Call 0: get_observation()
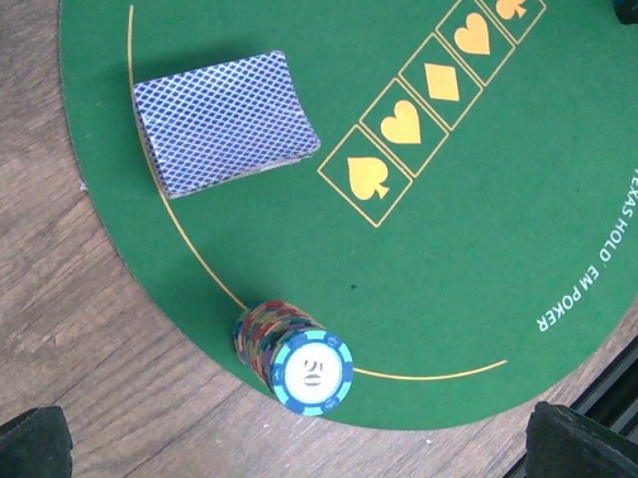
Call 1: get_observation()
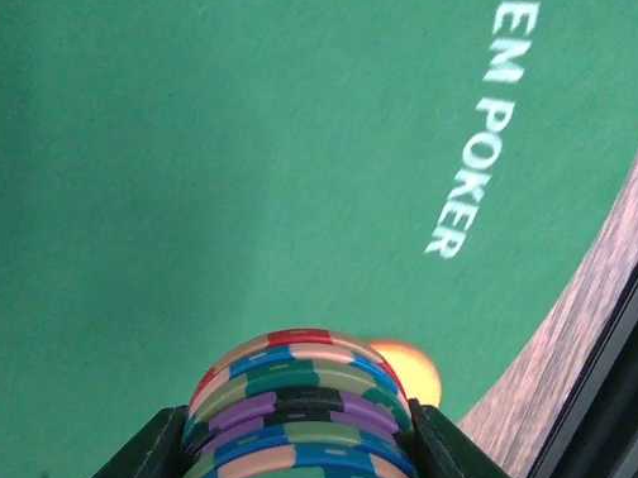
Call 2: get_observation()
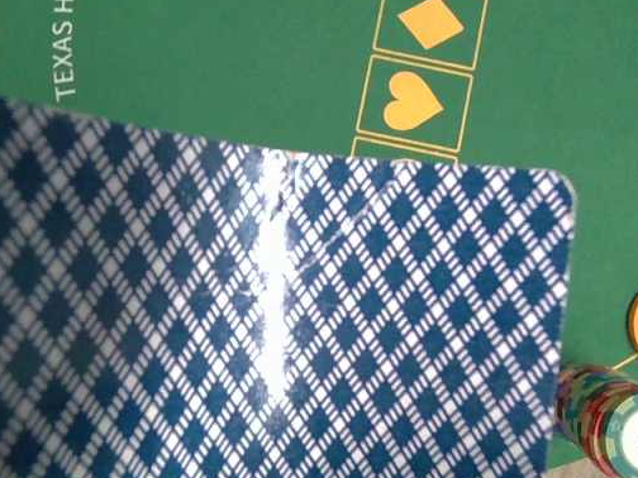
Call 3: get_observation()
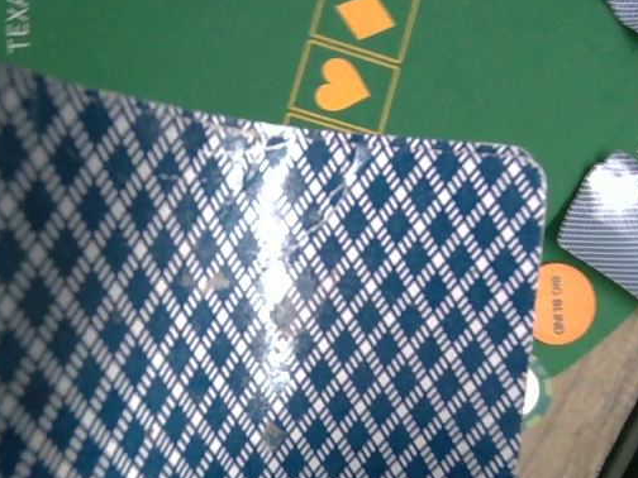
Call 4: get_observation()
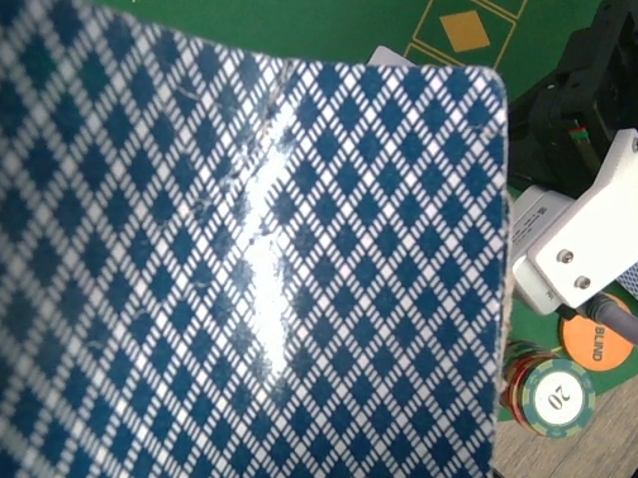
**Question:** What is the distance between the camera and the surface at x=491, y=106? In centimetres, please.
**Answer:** 5.3 cm

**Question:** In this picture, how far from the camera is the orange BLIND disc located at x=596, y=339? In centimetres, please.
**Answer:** 30.9 cm

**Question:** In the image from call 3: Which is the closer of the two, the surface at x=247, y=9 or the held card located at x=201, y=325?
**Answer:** the held card located at x=201, y=325

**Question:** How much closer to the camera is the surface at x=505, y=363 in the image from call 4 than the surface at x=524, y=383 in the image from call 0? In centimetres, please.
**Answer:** 10.8 cm

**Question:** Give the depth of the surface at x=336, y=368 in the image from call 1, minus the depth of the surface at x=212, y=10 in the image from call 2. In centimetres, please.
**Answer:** -18.1 cm

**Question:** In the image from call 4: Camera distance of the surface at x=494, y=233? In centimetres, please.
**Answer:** 5.4 cm

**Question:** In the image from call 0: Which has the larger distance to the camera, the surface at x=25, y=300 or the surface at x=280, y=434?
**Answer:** the surface at x=280, y=434

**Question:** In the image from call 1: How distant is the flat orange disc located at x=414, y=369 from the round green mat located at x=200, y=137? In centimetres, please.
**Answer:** 10.3 cm

